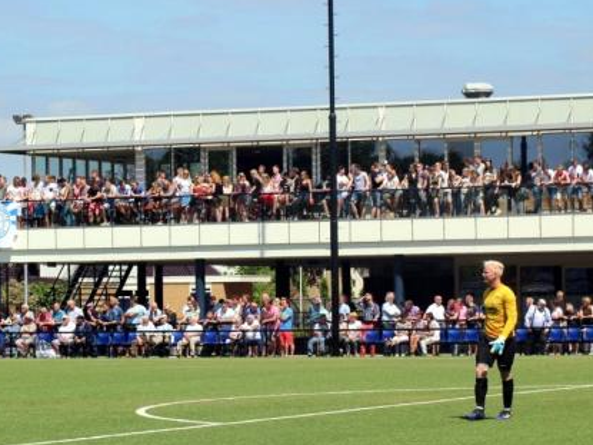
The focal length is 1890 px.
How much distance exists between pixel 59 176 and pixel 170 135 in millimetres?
3846

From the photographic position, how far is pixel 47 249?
54.9 metres

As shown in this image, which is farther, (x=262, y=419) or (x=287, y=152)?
(x=287, y=152)

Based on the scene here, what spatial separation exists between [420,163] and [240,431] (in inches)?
1358

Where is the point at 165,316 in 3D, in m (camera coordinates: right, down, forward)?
(-3.38, 2.43, 48.73)

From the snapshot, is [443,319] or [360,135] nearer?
[443,319]

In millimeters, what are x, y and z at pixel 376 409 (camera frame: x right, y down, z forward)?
(926, 2166, 21964)

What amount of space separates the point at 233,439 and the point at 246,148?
38489 mm

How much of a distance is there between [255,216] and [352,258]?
347 cm

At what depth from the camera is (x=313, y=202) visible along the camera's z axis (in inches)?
2053

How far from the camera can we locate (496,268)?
20.0 m

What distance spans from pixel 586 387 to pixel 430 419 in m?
7.19

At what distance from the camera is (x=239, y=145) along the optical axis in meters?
56.1

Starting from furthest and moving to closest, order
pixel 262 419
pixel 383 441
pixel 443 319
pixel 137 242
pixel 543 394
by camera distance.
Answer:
1. pixel 137 242
2. pixel 443 319
3. pixel 543 394
4. pixel 262 419
5. pixel 383 441

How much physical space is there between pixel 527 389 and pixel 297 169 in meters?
29.0

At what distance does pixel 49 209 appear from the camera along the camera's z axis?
179 feet

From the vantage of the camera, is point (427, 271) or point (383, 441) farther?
point (427, 271)

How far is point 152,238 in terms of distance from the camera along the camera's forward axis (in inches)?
2111

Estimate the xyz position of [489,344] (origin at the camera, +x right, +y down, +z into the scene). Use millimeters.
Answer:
(2047, 1289, 20172)

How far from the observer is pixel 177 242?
53.4 m

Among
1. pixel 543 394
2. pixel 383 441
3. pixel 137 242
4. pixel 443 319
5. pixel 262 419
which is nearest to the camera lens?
pixel 383 441

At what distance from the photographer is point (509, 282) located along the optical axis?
5492cm

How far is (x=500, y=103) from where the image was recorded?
178 feet
